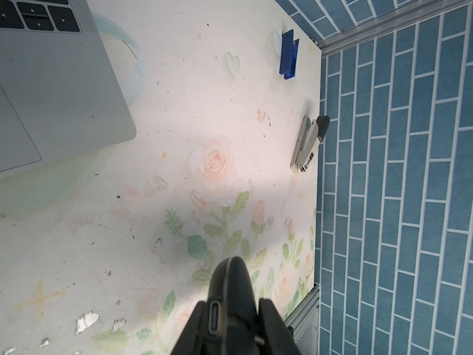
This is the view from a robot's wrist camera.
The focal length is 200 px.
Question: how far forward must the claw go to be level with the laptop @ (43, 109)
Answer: 11.8 cm more.

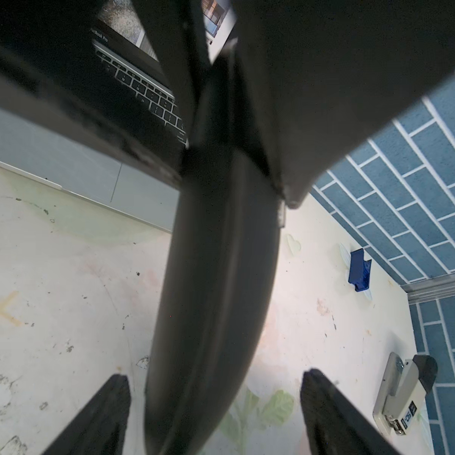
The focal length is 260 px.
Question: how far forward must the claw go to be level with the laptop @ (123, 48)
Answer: 35.3 cm more.

